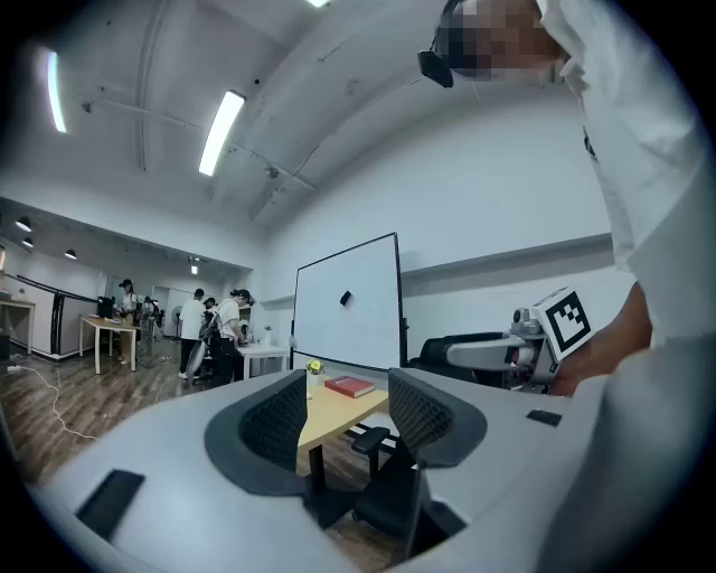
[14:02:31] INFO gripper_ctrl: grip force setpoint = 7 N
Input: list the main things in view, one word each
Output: Whiteboard, book, flowers, table, chair, people, lights
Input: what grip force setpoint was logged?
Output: 7 N
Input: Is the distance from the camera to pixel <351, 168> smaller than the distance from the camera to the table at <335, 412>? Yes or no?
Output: no
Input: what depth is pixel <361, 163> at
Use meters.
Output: approx. 1.8 m
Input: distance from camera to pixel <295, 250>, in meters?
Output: approx. 2.4 m
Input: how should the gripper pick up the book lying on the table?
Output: Grip it across the spine and cover edge
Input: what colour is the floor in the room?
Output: Brown
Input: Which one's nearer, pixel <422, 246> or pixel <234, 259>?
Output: pixel <422, 246>
